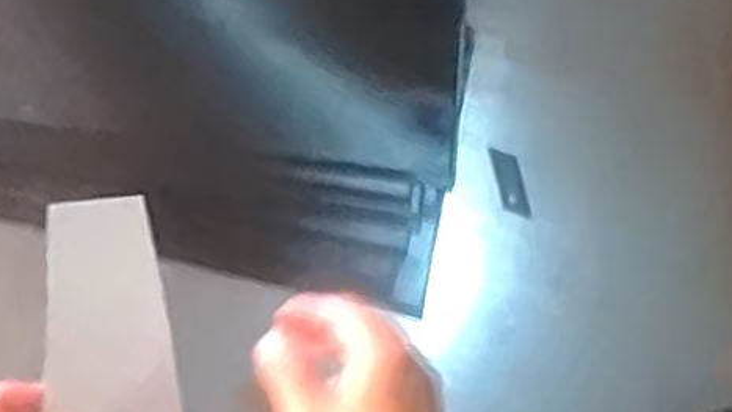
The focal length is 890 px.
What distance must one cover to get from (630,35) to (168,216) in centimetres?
33.7

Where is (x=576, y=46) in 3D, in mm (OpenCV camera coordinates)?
(141, -108, 622)

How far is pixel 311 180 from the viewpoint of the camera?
22.45 inches

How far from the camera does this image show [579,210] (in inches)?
22.72

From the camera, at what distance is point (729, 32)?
24.97 inches

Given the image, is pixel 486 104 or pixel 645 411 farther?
pixel 486 104

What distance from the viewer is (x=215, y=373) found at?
1.688ft

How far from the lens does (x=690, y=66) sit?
627 millimetres

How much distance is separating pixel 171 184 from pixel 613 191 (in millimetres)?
283

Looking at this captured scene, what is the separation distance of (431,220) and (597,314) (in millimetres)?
115

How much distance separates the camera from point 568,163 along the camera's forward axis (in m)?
0.59

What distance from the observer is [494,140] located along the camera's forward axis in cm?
58.4

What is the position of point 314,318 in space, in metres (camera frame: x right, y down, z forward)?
(-0.025, 0.054, 0.418)

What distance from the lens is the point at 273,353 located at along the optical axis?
40.9 centimetres

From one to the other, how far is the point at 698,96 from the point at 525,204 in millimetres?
149

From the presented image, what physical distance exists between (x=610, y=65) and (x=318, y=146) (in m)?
0.21

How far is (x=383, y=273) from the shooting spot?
1.771 ft

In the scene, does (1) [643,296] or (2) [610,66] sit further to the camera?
(2) [610,66]

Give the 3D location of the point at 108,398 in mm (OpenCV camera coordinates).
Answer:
(-122, 91, 408)

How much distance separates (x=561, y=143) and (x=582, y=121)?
0.075 ft
